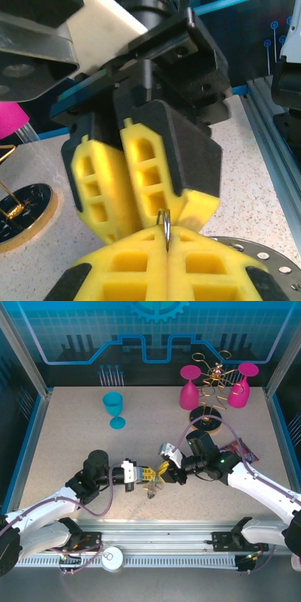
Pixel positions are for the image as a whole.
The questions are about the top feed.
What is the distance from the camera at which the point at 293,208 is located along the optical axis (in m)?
0.321

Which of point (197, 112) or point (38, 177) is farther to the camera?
point (38, 177)

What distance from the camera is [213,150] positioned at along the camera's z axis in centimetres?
12.1

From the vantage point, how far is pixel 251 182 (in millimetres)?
375

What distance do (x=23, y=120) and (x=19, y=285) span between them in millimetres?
294

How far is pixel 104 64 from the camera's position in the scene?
12.6cm

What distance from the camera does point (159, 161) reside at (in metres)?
0.098

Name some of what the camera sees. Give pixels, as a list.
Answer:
- small wire ring [164,224]

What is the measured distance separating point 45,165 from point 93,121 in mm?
578

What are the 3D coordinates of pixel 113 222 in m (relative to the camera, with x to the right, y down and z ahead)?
(-0.017, 0.034, 0.117)

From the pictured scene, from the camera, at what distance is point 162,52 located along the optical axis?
0.348 ft

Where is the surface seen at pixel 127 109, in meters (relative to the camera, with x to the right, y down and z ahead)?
(-0.010, -0.018, 0.106)

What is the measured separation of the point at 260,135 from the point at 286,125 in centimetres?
5.0

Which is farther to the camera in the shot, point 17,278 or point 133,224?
point 17,278

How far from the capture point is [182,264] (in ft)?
0.212

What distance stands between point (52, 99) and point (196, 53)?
76.0 cm

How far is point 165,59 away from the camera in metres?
0.110
